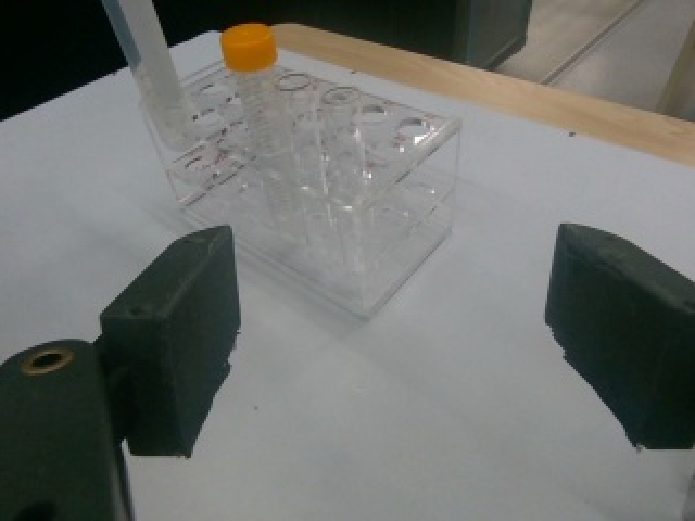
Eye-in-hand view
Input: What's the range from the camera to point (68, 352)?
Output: around 2.7 inches
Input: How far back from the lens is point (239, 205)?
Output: around 10.7 inches
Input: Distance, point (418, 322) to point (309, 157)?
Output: around 3.7 inches
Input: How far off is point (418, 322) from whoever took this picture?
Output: around 9.1 inches
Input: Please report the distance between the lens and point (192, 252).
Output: around 3.5 inches
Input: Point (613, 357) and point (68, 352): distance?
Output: around 3.5 inches
